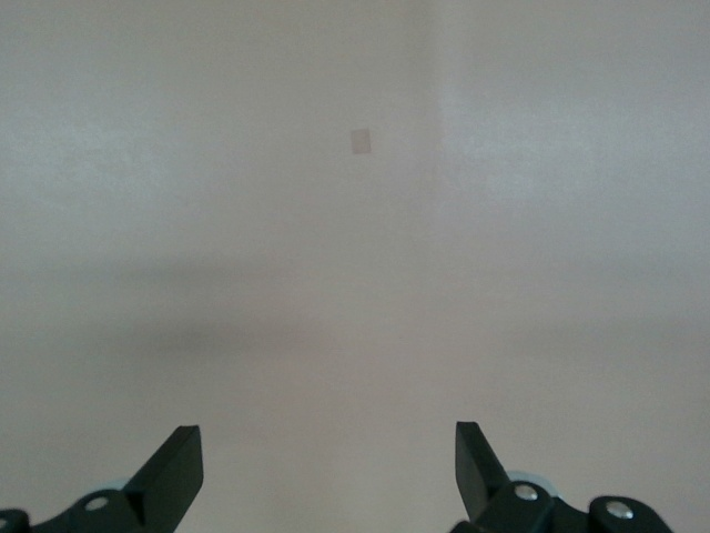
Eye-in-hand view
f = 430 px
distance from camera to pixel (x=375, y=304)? 0.579 metres
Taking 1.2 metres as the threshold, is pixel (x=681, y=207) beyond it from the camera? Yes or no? No
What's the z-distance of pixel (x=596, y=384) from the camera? 0.603 metres
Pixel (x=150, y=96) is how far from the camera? 0.531 metres
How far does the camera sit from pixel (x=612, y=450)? 0.619 metres
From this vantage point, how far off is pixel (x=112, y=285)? 0.567 metres
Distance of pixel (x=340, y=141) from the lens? 0.545 metres
